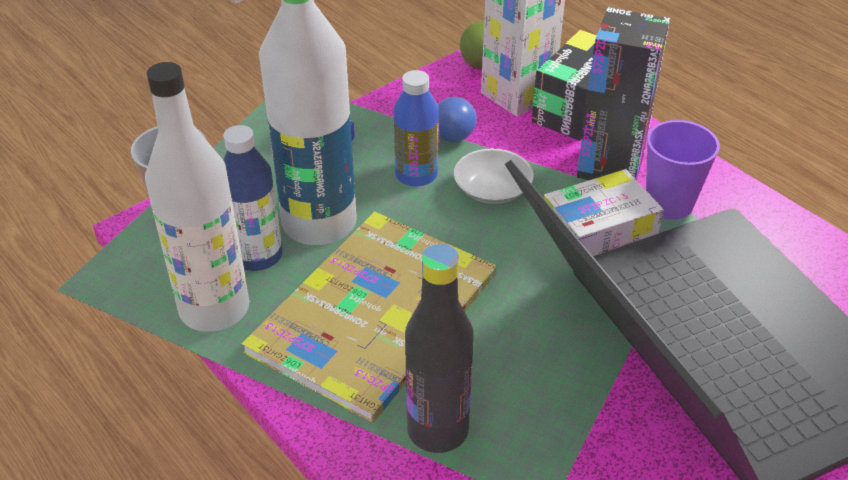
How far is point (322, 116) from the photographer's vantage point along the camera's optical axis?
1.038 metres

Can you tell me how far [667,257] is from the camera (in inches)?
44.31

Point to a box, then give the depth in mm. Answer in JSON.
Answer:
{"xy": [621, 92], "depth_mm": 1141}

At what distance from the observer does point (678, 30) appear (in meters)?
2.779

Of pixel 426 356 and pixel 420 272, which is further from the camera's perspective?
pixel 420 272

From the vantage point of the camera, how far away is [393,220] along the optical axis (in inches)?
45.95

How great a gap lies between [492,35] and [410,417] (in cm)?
56.5

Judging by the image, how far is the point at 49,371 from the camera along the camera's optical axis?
1.919 m

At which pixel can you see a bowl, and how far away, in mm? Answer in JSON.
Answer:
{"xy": [490, 175], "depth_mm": 1242}

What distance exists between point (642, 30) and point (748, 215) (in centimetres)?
25.9

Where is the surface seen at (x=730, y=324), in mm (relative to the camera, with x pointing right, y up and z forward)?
(319, -88, 1054)

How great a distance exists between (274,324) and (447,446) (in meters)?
0.231

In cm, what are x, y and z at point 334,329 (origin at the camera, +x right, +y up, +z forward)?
(-9.3, -9.3, 104.7)

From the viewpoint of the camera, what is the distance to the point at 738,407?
0.977 m

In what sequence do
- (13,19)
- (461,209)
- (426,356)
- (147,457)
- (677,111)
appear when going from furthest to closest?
(13,19) → (677,111) → (147,457) → (461,209) → (426,356)

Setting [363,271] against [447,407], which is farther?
[363,271]

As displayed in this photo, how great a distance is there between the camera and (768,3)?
288.0cm

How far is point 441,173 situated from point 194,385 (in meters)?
0.862

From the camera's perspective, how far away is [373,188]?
1231mm
